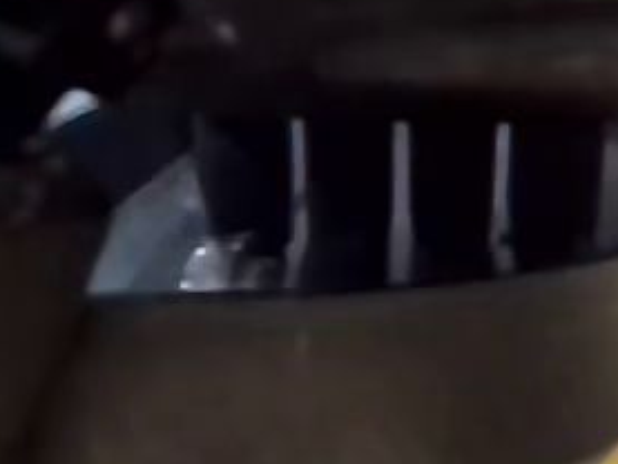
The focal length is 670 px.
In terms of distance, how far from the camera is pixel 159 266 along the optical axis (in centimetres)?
14.1

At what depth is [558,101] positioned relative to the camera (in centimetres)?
7.3

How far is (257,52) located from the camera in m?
0.06

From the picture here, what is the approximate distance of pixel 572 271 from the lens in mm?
81

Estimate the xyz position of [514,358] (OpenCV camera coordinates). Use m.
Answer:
(0.026, 0.016, 0.083)

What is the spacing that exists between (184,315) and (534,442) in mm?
50

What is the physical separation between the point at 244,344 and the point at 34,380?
0.02 metres

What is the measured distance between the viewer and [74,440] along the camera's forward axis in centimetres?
8.4

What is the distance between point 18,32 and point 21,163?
11 mm

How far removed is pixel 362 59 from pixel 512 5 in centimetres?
1.4

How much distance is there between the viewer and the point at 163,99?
0.233 ft

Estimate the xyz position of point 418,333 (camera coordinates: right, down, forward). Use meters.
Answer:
(0.013, 0.012, 0.079)

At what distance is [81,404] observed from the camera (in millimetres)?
82

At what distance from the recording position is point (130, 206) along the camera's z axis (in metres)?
0.15

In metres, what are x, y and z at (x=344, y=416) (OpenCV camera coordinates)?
(0.005, 0.023, 0.082)

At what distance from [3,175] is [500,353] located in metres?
0.06

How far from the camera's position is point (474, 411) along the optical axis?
0.08 meters
